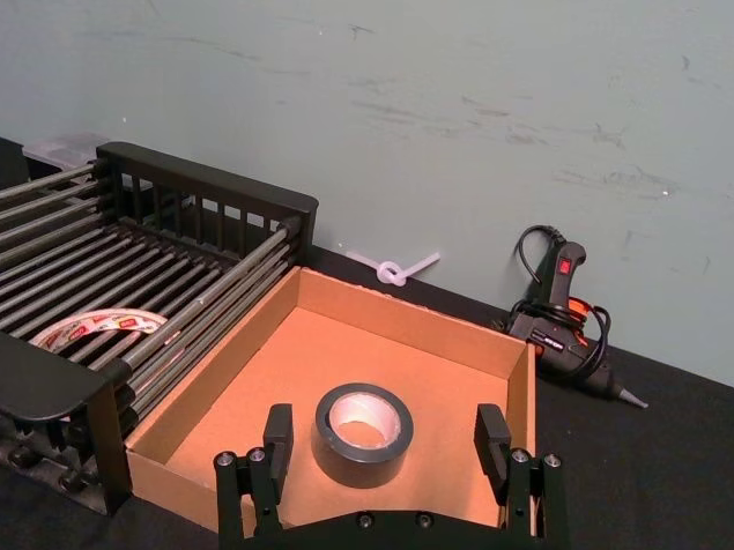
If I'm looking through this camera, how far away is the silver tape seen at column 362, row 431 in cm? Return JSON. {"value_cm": 29.6}
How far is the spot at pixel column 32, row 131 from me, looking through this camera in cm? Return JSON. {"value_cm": 59.3}
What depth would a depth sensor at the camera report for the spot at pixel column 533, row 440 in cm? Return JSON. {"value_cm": 26.3}
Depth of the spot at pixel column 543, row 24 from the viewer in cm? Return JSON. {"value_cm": 33.8}
